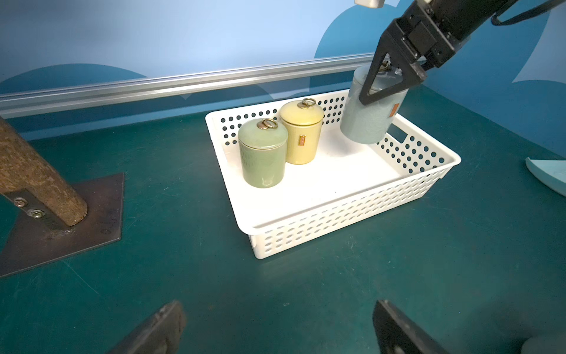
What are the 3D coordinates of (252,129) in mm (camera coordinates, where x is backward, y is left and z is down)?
(-303, 42, -90)

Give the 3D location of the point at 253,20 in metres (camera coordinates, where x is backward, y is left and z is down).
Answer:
(-0.444, 0.059, -0.360)

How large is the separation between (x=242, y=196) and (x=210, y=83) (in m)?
0.292

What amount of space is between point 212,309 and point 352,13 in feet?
2.214

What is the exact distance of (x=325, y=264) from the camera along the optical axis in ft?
0.873

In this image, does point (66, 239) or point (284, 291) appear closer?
point (284, 291)

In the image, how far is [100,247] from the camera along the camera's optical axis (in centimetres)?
27.0

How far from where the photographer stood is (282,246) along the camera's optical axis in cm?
26.2

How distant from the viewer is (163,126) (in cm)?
45.6

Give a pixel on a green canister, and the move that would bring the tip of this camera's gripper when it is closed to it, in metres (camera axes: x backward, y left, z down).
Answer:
[263, 153], offset (-0.202, 0.024, -0.104)

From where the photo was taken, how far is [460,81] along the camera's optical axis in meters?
0.595

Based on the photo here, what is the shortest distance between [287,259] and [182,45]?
18.47 inches

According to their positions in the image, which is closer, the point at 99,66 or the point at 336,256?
the point at 336,256

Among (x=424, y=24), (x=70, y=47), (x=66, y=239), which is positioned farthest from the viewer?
(x=70, y=47)

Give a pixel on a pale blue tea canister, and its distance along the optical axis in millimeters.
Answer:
(367, 119), 296 millimeters

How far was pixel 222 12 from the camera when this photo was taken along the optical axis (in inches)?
16.39

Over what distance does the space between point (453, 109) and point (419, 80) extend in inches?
19.43

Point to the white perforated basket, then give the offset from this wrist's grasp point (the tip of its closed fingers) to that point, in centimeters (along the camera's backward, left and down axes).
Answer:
(336,220), offset (-17.8, -7.8, -1.4)

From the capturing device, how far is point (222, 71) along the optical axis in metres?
0.467

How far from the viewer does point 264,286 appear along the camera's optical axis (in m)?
0.246

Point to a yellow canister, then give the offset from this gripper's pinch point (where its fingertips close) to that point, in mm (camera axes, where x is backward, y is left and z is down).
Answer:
[302, 134], offset (-247, -39, -143)
